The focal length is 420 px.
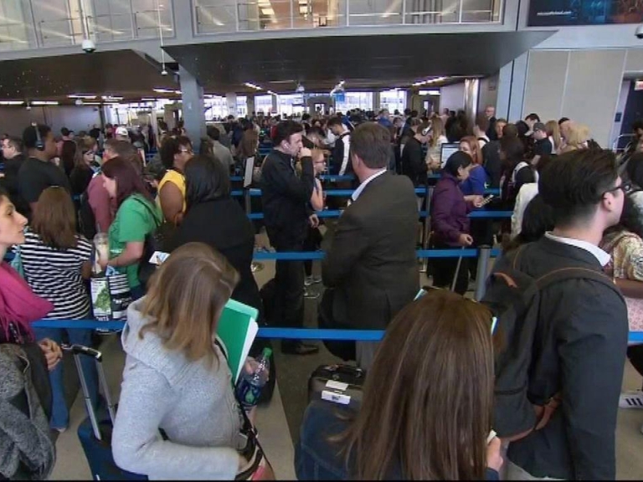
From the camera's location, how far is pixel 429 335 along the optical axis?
3.09 ft

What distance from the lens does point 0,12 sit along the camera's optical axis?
1062cm

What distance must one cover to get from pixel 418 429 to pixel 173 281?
0.78 metres

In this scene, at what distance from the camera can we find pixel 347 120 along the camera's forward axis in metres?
11.9

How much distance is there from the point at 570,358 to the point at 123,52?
36.5ft

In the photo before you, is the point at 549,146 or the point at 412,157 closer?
the point at 549,146

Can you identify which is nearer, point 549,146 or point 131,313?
point 131,313

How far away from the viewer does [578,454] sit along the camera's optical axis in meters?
1.29

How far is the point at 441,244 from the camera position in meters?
4.16

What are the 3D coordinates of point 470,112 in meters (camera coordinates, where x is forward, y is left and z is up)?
(14.70, -4.94, 4.32)

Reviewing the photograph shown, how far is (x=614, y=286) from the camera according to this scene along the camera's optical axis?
1.29m

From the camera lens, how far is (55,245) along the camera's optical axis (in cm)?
228

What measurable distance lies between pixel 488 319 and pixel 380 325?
1364 millimetres

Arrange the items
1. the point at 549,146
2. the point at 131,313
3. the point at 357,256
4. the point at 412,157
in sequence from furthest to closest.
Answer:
the point at 412,157
the point at 549,146
the point at 357,256
the point at 131,313

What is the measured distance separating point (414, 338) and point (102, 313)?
205cm

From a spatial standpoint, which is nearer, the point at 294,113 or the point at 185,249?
the point at 185,249

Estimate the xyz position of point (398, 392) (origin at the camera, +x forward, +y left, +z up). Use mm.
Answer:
(933, -163, -329)

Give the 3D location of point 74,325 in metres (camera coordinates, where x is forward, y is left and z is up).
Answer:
(2.24, 1.37, -0.47)

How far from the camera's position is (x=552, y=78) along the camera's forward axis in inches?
440

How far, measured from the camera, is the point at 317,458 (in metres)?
0.97

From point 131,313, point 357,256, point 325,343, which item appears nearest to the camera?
point 131,313

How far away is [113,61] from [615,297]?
39.5ft

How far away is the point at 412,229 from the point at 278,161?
4.60 ft
